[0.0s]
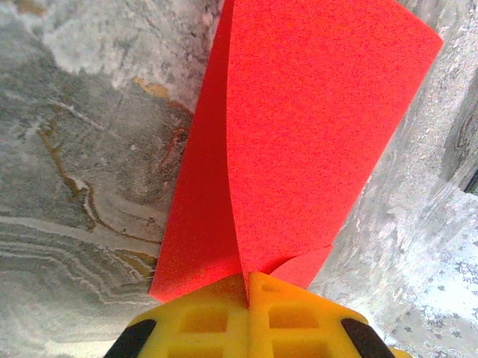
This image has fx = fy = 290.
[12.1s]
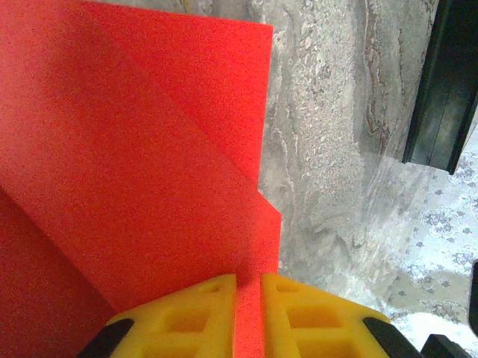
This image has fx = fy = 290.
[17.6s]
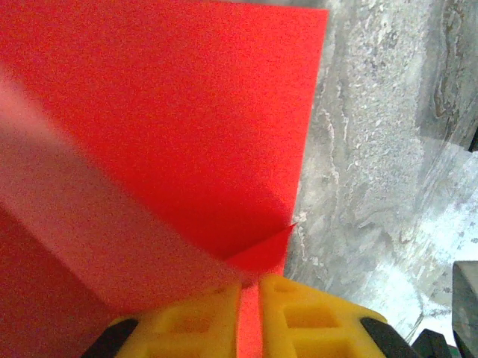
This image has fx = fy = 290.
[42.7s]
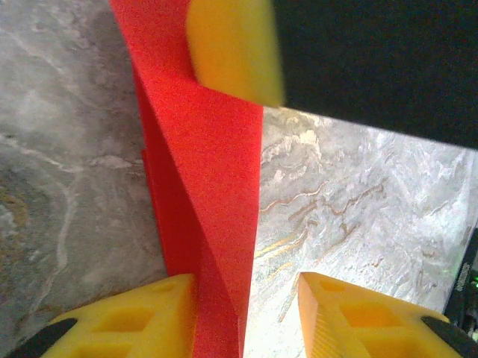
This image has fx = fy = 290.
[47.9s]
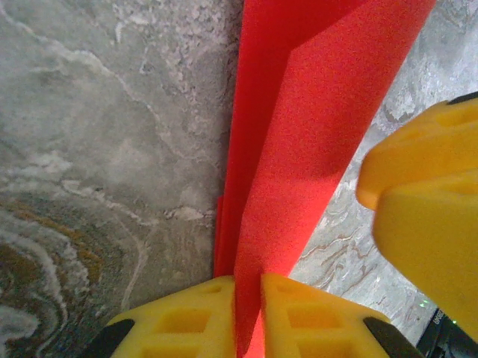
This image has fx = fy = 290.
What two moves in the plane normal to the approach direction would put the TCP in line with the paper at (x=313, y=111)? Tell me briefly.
Approximately 0.016 meters right and 0.055 meters up.
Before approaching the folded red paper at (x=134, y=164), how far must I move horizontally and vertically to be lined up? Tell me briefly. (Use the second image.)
Slide 0.023 meters left and 0.049 meters up.
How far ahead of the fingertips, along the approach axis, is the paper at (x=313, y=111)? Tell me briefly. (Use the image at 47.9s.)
0.006 meters from the fingertips.
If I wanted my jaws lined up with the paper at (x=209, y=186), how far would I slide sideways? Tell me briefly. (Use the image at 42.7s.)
0.011 meters left, more or less.
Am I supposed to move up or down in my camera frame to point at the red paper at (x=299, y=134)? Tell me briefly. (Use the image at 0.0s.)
Move up in the image.
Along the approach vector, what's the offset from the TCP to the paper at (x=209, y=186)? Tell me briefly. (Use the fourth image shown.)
Roughly 0.008 meters ahead of the tips.
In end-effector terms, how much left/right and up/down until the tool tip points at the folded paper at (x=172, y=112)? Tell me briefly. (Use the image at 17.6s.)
Shift it 0.014 meters left and 0.059 meters up.
